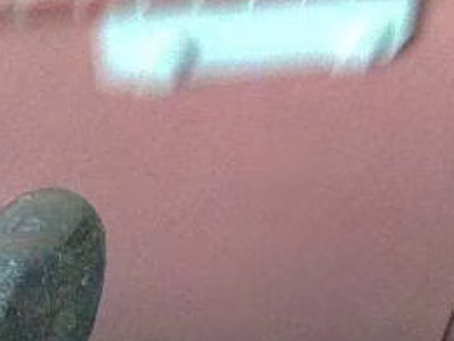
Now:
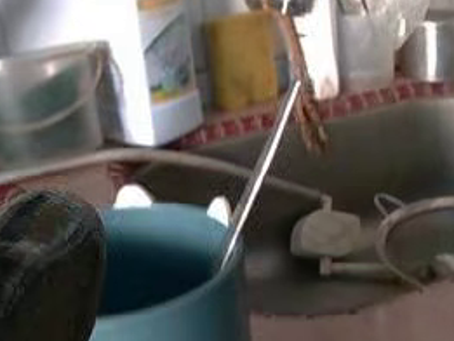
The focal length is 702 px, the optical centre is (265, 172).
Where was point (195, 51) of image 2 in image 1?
out of view
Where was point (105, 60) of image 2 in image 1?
out of view
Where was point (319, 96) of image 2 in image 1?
out of view
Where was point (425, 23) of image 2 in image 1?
out of view
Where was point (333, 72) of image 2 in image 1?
out of view
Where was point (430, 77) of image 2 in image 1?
out of view
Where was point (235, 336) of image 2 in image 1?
out of view
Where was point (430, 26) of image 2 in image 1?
out of view
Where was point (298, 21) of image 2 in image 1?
out of view
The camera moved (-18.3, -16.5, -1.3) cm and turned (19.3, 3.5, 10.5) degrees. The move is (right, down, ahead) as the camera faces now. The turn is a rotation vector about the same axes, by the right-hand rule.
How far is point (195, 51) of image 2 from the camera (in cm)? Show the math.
Same point in image 1: out of view, so can't triangulate
Depth by eye ≈ 70.1 cm
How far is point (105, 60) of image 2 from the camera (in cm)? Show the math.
Same point in image 1: out of view, so can't triangulate
Depth by eye ≈ 59.7 cm
